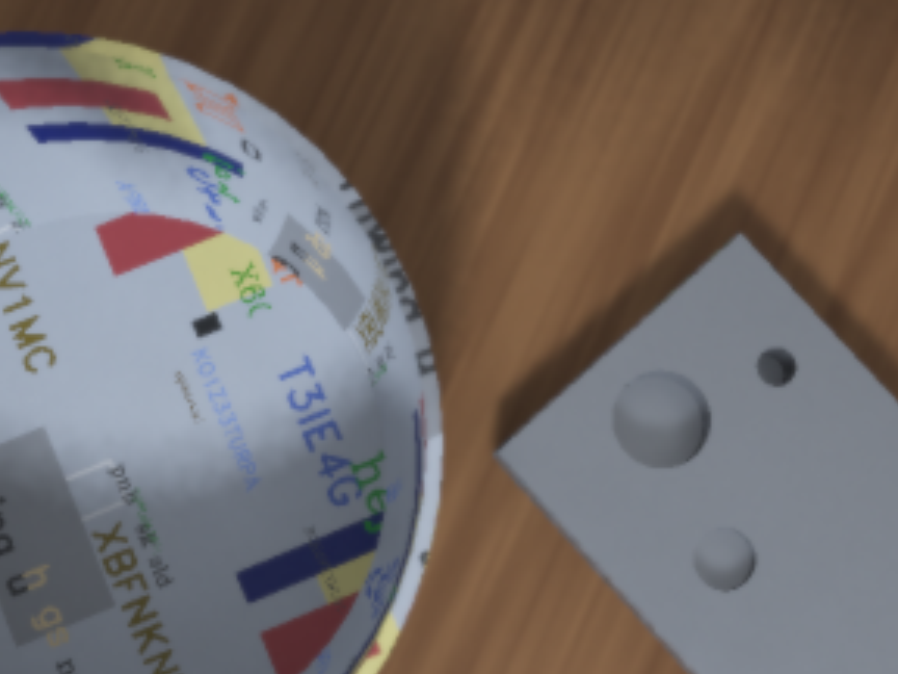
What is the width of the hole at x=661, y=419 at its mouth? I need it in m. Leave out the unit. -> 0.015
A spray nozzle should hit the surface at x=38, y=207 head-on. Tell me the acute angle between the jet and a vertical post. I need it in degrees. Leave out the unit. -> 70
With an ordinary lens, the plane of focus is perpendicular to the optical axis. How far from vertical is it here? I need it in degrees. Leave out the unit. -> 79
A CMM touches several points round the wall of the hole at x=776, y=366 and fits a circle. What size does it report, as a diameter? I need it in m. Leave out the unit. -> 0.006
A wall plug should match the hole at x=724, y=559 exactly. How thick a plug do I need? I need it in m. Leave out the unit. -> 0.010
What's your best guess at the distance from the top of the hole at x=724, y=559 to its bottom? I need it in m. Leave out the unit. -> 0.003
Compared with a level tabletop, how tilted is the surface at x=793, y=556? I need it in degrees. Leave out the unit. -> 0
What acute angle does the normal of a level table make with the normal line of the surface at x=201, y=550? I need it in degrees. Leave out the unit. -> 0
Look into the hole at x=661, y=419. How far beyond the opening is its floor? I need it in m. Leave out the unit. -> 0.007
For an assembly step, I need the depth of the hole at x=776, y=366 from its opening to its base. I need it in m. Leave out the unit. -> 0.008
